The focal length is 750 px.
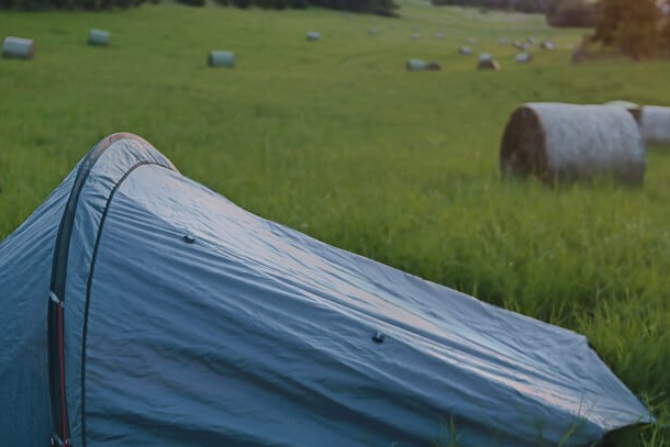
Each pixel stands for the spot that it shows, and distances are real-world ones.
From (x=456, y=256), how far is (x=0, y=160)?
4.96 meters

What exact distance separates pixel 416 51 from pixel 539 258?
113ft

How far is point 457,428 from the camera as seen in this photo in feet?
10.4

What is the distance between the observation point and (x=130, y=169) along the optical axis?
12.8 ft

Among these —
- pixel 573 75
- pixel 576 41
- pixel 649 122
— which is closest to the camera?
pixel 649 122

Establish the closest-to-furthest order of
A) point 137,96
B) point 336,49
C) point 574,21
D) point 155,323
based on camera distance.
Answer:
point 155,323, point 137,96, point 336,49, point 574,21

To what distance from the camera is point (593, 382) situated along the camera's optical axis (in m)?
3.80

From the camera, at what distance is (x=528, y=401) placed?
328 centimetres

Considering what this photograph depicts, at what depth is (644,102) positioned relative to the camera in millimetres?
17147

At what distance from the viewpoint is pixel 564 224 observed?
6.30 meters

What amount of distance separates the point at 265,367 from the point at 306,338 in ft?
0.71

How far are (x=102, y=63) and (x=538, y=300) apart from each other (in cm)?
1920

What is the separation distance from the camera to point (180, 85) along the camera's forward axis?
62.2 feet

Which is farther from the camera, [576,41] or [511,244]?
[576,41]

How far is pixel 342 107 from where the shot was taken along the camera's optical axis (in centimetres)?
1701

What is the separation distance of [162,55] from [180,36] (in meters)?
5.88

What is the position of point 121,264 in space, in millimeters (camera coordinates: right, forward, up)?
(-915, 3224, -172)

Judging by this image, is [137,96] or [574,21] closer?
[137,96]

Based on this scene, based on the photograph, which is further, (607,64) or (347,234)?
(607,64)

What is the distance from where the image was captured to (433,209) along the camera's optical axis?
22.3 ft

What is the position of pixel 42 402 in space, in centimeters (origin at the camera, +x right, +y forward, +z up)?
(-117, 302, -71)

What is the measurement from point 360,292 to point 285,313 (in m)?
0.75

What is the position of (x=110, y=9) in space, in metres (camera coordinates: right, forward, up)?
(-8.86, 29.26, 8.46)
